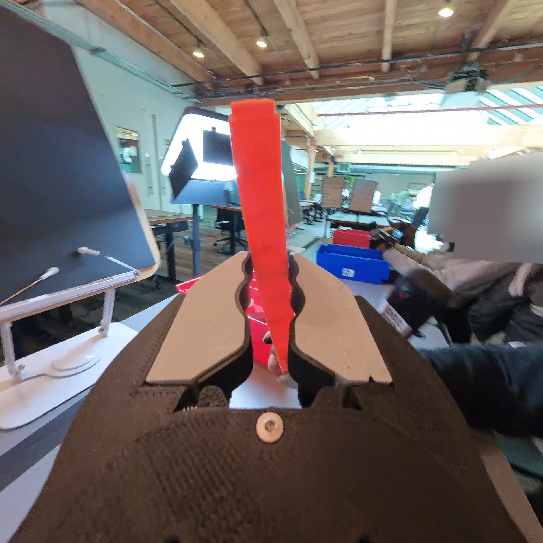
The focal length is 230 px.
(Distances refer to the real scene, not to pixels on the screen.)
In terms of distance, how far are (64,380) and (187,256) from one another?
3271mm

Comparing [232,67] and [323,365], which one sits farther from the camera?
[232,67]

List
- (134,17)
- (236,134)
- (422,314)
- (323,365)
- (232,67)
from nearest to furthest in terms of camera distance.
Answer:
(323,365) → (236,134) → (422,314) → (134,17) → (232,67)

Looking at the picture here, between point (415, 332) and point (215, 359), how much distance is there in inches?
9.26

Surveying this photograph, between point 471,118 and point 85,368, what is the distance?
686.2 centimetres

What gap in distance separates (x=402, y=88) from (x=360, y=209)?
3.328 m

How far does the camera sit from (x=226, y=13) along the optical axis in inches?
133.04

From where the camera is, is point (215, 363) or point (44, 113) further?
point (44, 113)

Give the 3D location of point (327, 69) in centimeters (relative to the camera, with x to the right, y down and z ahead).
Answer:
(108.7, -388.4, 439.1)

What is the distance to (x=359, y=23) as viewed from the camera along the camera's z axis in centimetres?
332.1

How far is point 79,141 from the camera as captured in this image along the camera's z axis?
1.344 ft

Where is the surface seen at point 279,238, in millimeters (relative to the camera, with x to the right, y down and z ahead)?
(4, -17, 117)

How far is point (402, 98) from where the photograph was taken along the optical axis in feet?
15.349

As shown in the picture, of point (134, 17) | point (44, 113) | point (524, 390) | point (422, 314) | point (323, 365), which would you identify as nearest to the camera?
point (323, 365)

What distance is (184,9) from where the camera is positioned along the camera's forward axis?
292.9 cm

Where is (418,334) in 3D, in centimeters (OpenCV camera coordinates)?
(38.6, 16.4, 59.8)

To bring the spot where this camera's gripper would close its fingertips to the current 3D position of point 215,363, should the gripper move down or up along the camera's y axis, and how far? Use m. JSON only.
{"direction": "down", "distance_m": 0.036}

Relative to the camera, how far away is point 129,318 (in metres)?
0.579

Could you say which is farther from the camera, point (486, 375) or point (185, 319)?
point (486, 375)

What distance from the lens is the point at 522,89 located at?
390.7 centimetres

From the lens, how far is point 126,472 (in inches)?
1.70

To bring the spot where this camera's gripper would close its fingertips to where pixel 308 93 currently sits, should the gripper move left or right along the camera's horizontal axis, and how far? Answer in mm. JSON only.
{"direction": "right", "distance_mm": 768}

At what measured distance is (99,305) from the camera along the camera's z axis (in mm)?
1959

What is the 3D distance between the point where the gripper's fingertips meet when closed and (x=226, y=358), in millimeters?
84

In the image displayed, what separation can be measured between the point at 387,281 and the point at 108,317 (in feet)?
3.165

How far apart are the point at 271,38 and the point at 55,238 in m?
5.185

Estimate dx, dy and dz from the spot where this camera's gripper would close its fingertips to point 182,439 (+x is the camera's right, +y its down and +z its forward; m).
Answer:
(-0.018, 0.044, -0.096)
